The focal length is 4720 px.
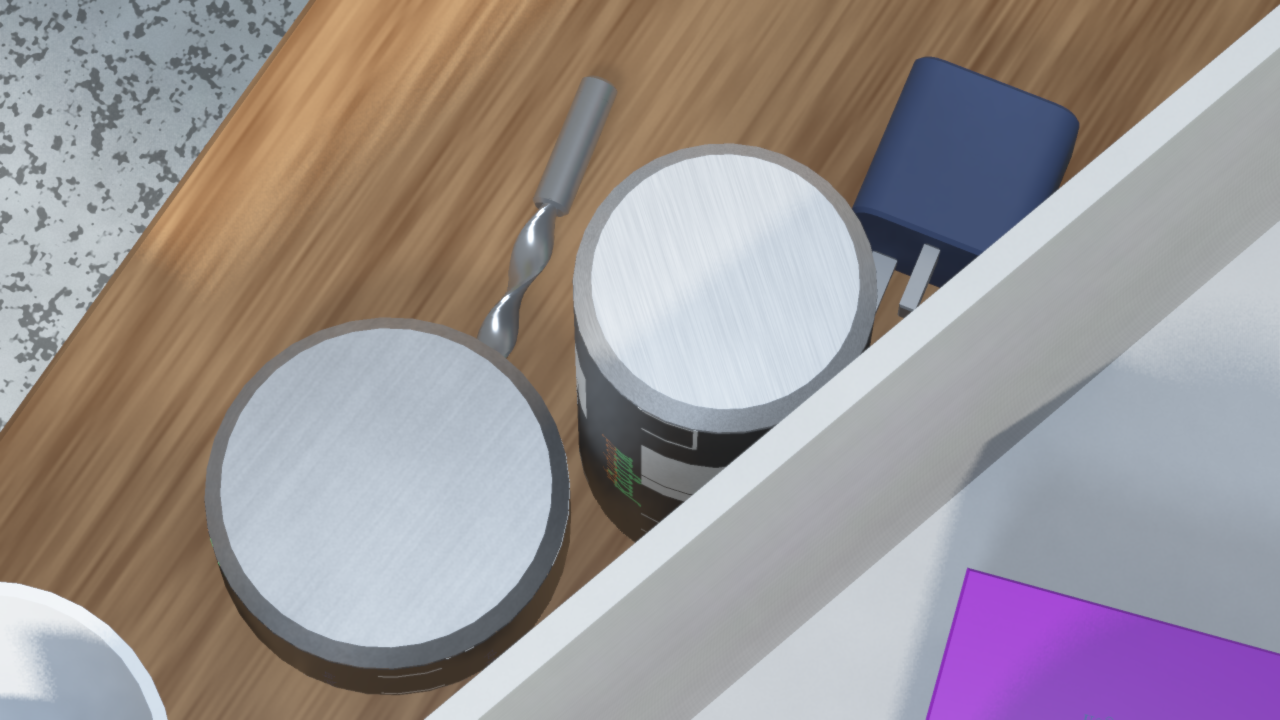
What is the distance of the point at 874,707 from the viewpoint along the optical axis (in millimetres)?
1112

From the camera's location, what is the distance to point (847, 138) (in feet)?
3.799

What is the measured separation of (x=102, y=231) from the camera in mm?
2067

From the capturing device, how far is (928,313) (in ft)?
3.169

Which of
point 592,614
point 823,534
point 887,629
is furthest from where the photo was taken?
point 887,629

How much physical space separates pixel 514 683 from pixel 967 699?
147mm

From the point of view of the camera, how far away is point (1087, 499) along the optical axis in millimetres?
1127

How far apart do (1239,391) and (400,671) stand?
215mm

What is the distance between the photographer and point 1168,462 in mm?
1130

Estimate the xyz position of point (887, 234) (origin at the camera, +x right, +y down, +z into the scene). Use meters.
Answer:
(0.059, -0.030, 1.125)

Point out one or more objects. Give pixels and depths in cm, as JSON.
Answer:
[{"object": "can", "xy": [389, 505], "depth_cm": 109.3}]

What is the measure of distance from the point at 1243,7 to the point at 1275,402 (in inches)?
4.06

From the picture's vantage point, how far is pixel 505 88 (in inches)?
45.74

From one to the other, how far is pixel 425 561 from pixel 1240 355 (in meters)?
0.206

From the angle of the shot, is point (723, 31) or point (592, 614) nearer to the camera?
point (592, 614)

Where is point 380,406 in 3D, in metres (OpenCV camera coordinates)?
(-0.061, 0.011, 1.101)

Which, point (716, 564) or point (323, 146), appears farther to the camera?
point (323, 146)

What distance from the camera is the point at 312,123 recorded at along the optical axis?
1159mm
